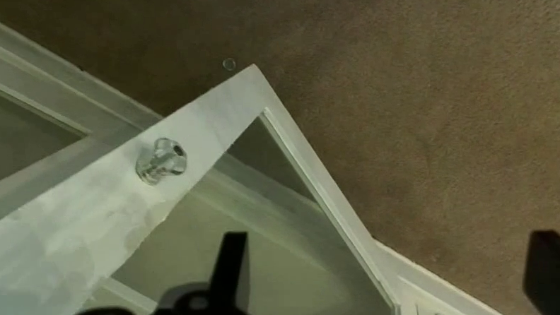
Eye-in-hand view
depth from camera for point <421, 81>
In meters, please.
approximately 0.855 m

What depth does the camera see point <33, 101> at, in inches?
approximately 30.8 in

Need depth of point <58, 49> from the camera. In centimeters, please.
approximately 93.4 cm

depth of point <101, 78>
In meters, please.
approximately 0.940 m

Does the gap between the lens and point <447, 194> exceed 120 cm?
nope

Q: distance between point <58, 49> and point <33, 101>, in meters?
approximately 0.187 m

